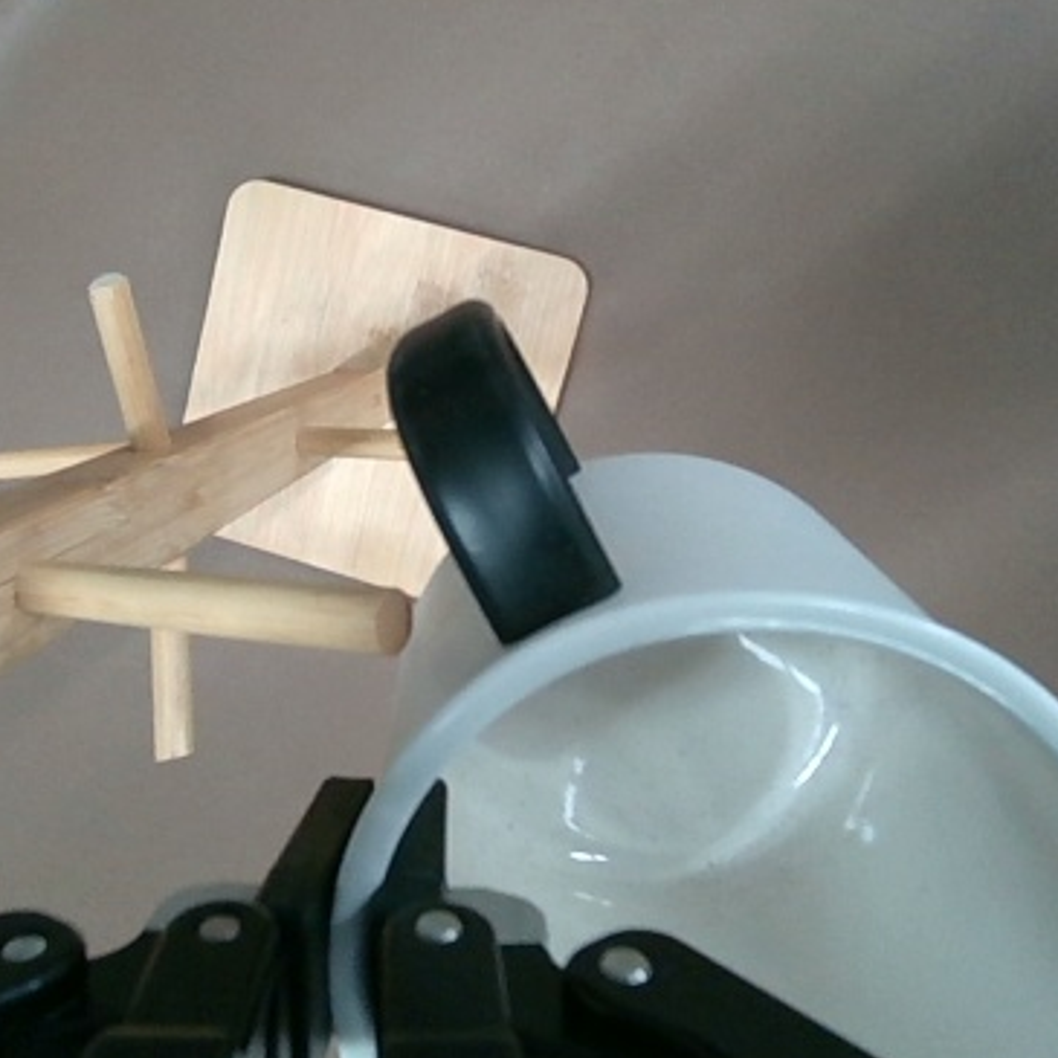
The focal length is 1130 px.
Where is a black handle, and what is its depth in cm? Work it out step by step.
Location: (494, 459)
Edges: (424, 326), (568, 614)
Size in pixels = √((568 - 424)² + (614 - 326)²) = 322 px
Physical size ≈ 3.5 cm
Distance from the camera = focal length × physical size / size in pixels = 1130 × 3.5 / 322 = 12.3 cm
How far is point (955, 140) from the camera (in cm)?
43.9
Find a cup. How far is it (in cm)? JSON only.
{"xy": [685, 717], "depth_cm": 19.7}
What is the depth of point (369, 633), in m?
0.164
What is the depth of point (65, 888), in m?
0.571
